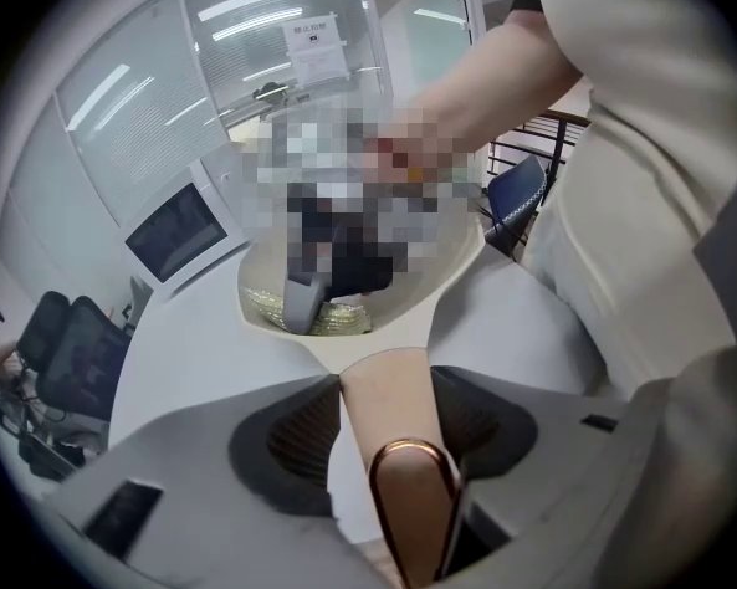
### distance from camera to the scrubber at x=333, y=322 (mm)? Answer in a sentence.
Relative to the camera, the scrubber at x=333, y=322 sits at a depth of 173 millimeters.

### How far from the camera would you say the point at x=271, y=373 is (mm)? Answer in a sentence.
The point at x=271, y=373 is at a depth of 223 millimeters.

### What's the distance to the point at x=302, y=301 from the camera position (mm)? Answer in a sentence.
From the lens, the point at x=302, y=301 is about 143 millimeters away.

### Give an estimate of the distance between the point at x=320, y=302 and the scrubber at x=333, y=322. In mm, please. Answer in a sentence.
The point at x=320, y=302 and the scrubber at x=333, y=322 sit about 33 millimeters from each other.

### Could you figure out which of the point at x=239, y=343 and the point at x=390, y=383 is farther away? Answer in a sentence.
Out of the point at x=239, y=343 and the point at x=390, y=383, the one further from the camera is the point at x=239, y=343.

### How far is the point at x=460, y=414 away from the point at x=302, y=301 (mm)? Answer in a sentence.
The point at x=302, y=301 lies at a distance from the point at x=460, y=414 of about 129 millimeters.

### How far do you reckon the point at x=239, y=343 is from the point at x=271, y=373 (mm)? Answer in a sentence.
The direct distance between the point at x=239, y=343 and the point at x=271, y=373 works out to 94 millimeters.

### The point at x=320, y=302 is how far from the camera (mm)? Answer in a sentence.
Judging by eye, the point at x=320, y=302 is 147 millimeters from the camera.

